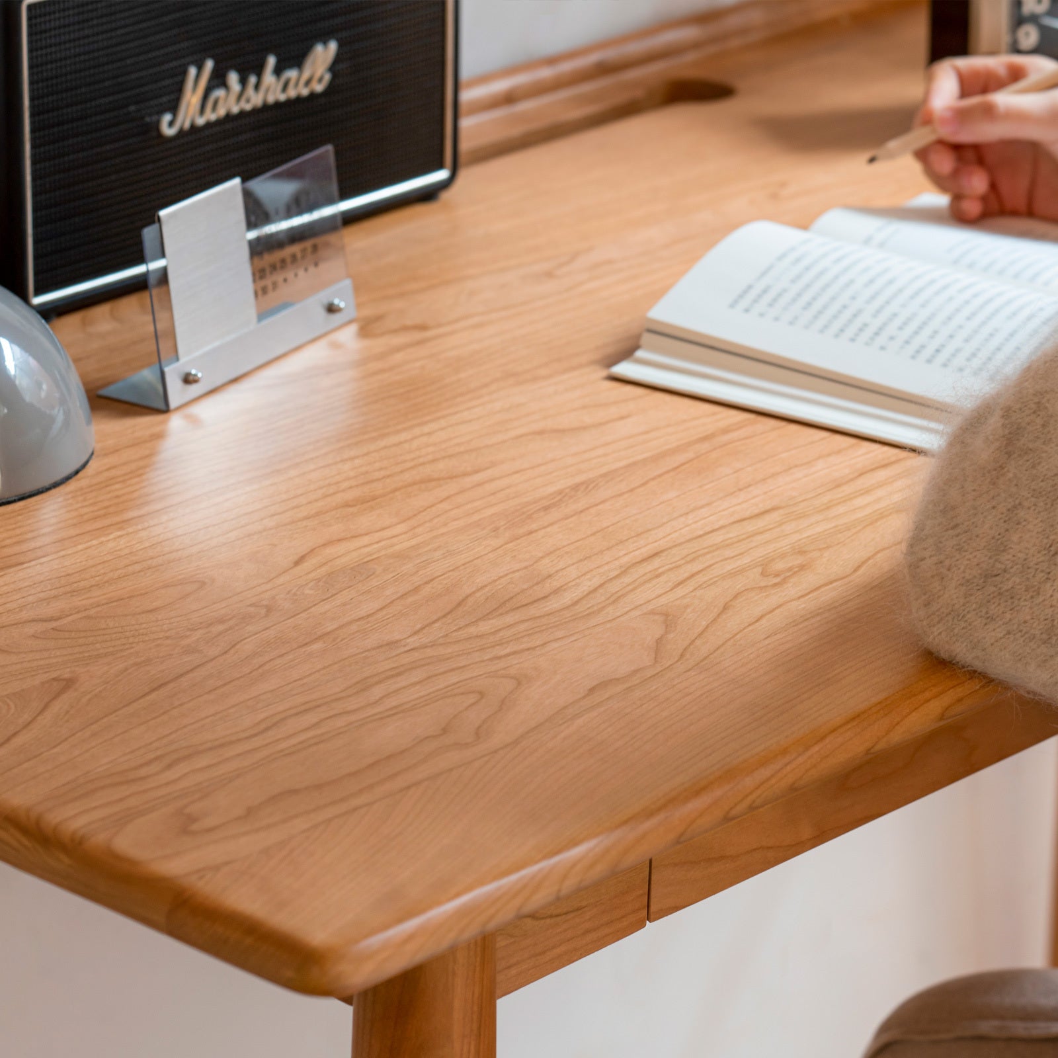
Next: overall length of the marshall logo text. Use feet. Answer: The longest visible dimension of the marshall logo text is 0.4 ft.
Distance from the marshall logo text at 248,91 to the metal photo frame stand at 241,280 in feet? Answer: The vector from the metal photo frame stand at 241,280 to the marshall logo text at 248,91 has a length of 0.5 ft.
What's the z-distance of the marshall logo text from the camera in feet? Answer: The estimated depth of the marshall logo text from the camera is 4.2 ft.
